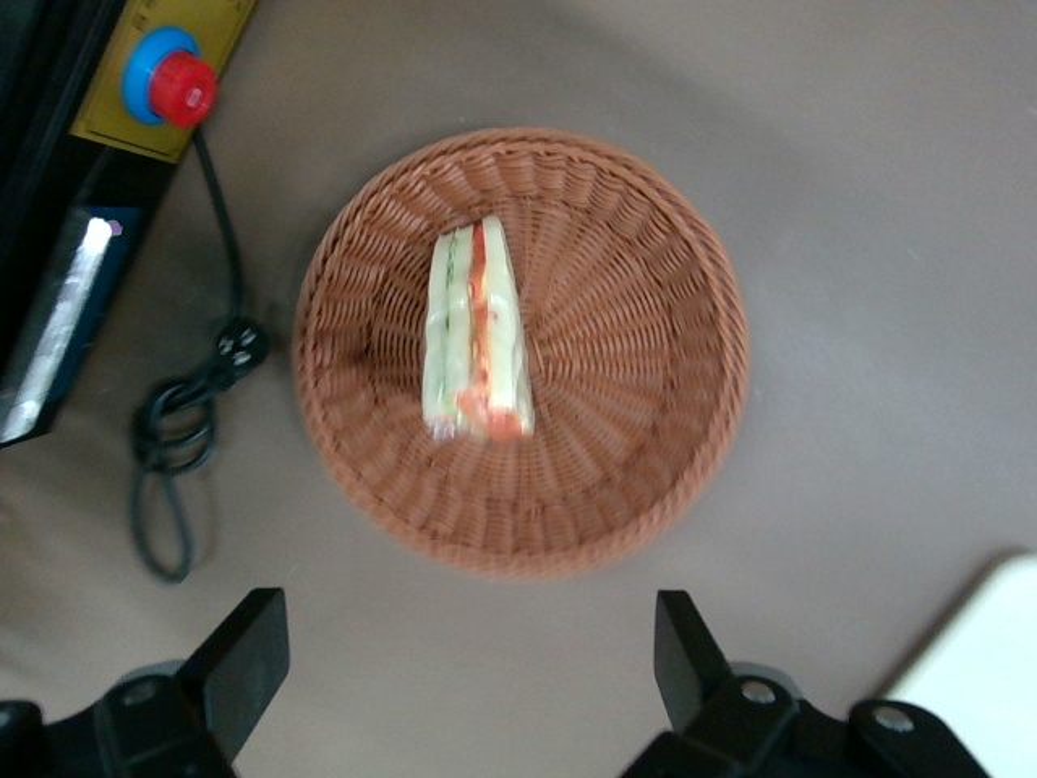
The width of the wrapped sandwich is 0.056m.
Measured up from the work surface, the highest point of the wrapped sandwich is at 0.125m.
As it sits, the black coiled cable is 0.025m tall.
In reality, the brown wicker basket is 0.291m wide.
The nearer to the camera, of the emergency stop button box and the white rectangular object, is the emergency stop button box.
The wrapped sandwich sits 0.339m from the camera.
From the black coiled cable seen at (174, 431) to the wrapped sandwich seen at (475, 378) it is 0.278m.
